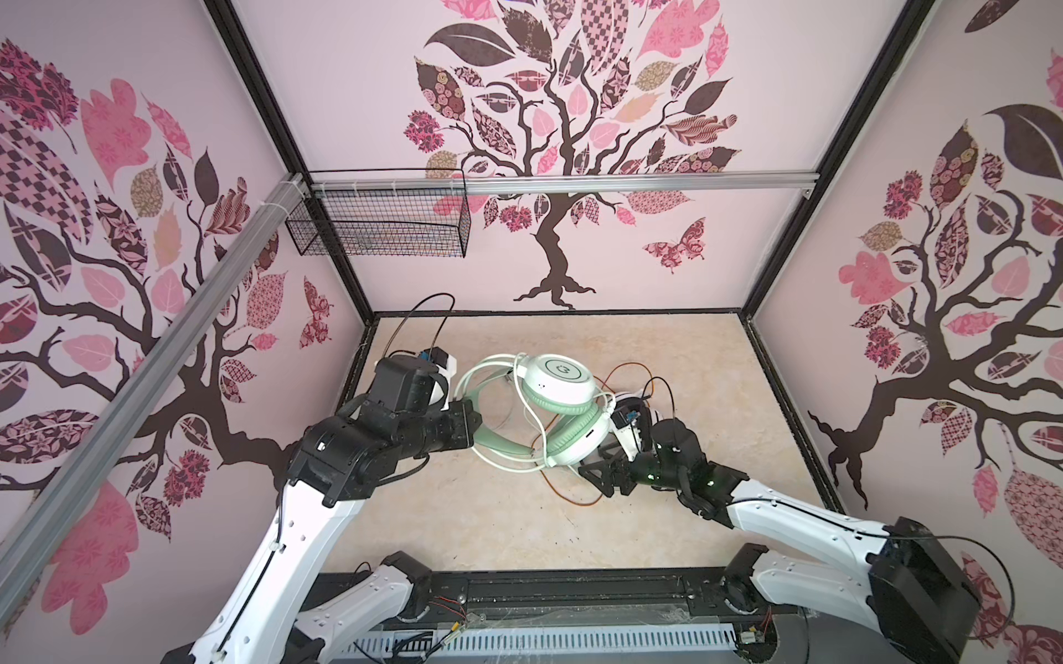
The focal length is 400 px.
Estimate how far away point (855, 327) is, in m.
0.862
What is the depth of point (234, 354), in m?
0.739
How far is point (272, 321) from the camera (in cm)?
83.8
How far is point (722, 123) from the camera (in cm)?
86.1
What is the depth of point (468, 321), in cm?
124.6
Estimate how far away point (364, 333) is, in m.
1.249
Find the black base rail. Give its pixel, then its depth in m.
(603, 598), 0.768 m
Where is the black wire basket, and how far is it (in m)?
(423, 223), 0.807 m
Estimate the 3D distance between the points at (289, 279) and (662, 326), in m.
0.978
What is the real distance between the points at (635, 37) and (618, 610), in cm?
105.9
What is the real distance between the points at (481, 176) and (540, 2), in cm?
34.4
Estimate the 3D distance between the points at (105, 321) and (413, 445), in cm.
43.9
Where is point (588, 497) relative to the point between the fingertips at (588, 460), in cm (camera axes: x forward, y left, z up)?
7.8, -0.8, -10.3
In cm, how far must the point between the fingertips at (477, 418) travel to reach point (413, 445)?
17.8
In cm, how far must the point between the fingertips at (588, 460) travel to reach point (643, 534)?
20.1
